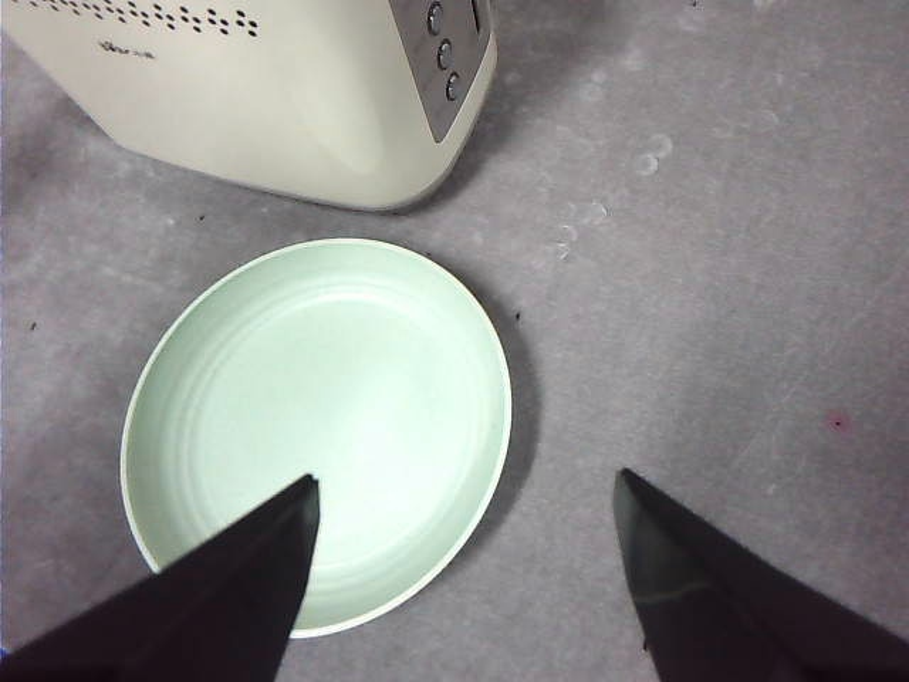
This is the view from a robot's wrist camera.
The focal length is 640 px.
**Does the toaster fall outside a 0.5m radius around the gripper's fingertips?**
Nope.

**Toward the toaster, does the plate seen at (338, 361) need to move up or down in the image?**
up

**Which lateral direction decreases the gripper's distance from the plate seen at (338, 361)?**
left

